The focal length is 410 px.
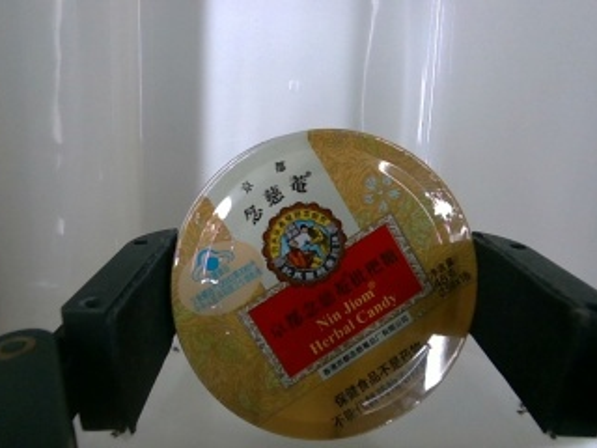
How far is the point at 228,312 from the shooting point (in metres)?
0.082

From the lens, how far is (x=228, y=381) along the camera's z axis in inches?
3.27

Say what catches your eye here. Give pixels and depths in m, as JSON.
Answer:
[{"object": "round candy tin", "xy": [321, 280], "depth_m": 0.083}, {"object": "white plastic bin", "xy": [540, 140], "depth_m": 0.247}]

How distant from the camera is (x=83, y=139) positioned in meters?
0.191

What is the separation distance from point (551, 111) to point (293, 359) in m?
0.240

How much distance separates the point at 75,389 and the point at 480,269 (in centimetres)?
8.4

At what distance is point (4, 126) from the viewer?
182mm

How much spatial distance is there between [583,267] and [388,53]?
0.189 m

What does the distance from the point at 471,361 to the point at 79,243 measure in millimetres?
242

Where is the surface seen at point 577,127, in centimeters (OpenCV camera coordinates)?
(16.9, -5.8, 25.1)

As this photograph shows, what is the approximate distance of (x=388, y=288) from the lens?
0.279 ft

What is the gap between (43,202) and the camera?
0.628ft

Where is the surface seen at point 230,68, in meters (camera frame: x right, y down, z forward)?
(-0.034, -0.078, 0.202)

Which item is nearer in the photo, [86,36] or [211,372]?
[211,372]

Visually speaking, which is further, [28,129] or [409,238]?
[28,129]

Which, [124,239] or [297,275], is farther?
[124,239]

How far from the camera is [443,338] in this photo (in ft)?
0.287

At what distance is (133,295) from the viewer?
0.070 metres
